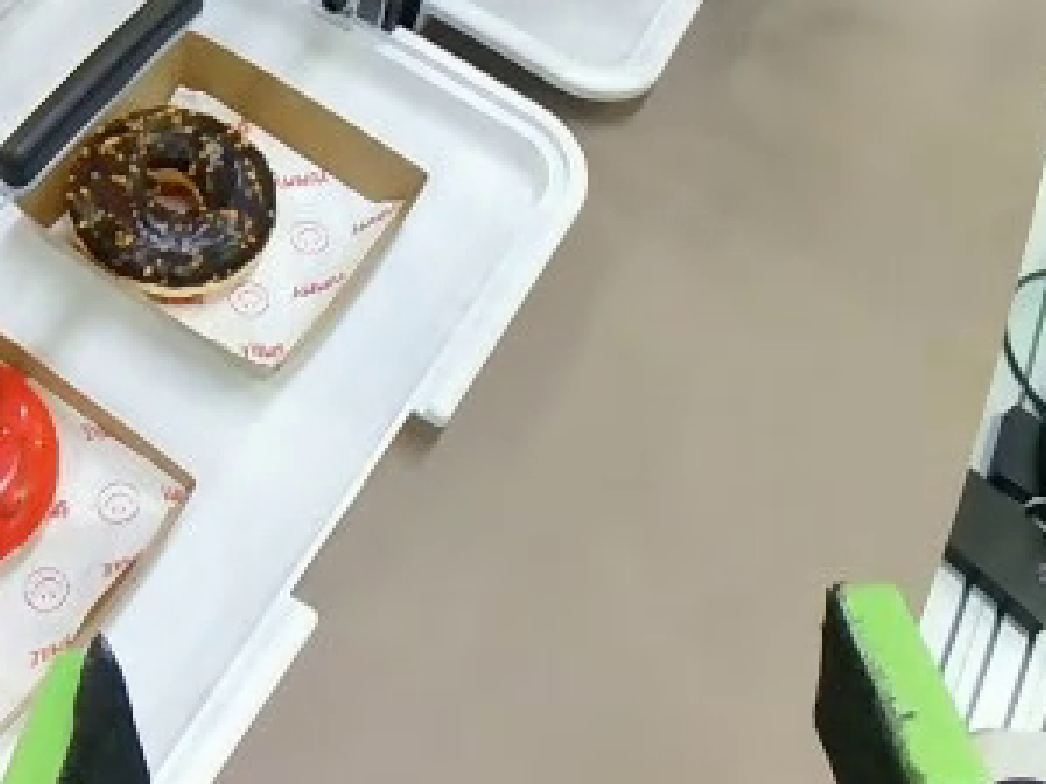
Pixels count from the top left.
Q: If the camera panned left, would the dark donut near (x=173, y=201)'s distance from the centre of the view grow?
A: no
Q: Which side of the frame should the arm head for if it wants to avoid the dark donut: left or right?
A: right
